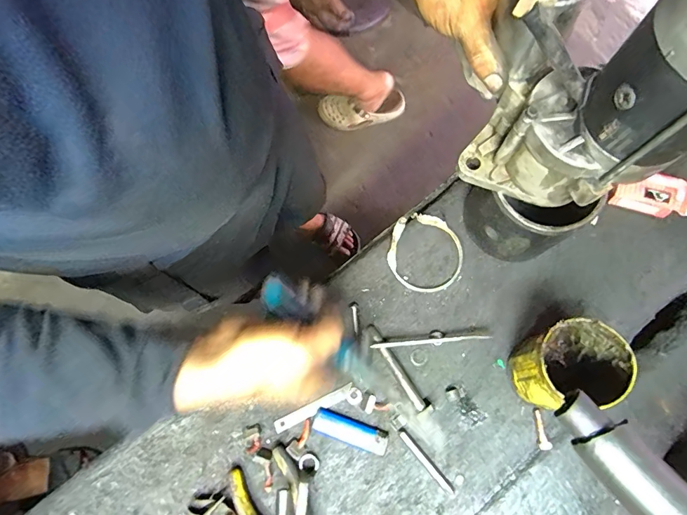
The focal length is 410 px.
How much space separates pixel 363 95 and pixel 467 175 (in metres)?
0.87

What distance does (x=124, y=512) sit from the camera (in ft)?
1.39

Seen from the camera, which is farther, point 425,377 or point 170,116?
point 425,377

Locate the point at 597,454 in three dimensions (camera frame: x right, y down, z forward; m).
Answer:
(0.129, 0.099, 0.197)

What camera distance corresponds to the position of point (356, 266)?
1.568 feet

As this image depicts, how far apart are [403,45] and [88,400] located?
1401 mm

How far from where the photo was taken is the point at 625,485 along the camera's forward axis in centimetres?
19.2

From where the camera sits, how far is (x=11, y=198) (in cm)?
24.8

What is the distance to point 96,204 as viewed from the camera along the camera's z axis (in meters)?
0.29

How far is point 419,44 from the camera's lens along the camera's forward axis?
1372mm

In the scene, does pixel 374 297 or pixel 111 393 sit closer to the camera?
pixel 111 393

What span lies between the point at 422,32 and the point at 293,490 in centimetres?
140.5

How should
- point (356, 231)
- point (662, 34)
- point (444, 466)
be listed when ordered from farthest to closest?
point (356, 231)
point (444, 466)
point (662, 34)

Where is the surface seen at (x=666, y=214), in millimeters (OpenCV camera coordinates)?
(369, -49, 446)

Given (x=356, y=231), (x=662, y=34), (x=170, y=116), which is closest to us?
(x=662, y=34)

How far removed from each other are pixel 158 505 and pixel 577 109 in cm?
52.2

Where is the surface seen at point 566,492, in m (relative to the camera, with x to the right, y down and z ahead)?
(0.222, 0.234, 0.389)

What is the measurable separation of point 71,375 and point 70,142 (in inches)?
6.19

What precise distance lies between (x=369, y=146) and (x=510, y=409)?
1.05 m

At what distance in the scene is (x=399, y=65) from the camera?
1.37 metres

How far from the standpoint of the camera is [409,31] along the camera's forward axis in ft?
4.53

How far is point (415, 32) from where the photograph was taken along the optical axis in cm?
137.5

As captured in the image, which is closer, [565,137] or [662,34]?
[662,34]
